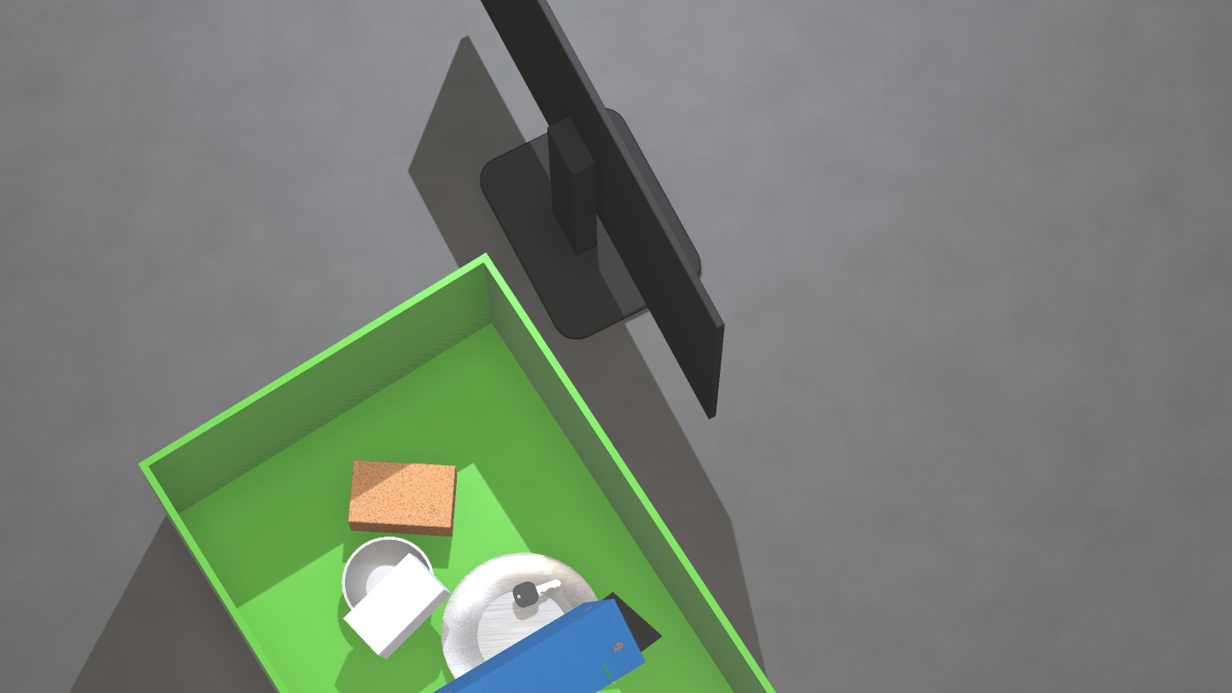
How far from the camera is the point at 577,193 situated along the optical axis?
11.527ft

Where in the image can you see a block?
(397,606)

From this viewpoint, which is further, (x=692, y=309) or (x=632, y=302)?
(x=632, y=302)

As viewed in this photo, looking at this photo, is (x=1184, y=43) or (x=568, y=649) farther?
(x=1184, y=43)

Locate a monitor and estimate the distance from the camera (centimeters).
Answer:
[595, 209], 359.4 centimeters

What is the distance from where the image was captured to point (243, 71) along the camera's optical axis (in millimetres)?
3779

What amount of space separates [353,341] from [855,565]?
1.898 feet

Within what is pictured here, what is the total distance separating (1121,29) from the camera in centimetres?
379.0

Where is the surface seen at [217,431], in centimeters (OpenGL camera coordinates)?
(-39.2, -8.4, -346.9)

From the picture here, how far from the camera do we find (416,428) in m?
3.67

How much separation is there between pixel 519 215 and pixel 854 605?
54.3 cm

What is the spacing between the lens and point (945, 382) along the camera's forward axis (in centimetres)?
368.4

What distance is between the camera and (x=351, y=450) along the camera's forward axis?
366.2 cm

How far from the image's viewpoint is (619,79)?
3.77m

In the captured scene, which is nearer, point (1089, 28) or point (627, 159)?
point (627, 159)

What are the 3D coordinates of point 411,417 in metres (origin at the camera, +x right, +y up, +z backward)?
(-0.213, -0.074, -3.672)

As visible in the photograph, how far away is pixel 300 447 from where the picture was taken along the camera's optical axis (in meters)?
3.66

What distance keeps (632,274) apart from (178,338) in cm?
49.3

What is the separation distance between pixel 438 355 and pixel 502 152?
0.23m
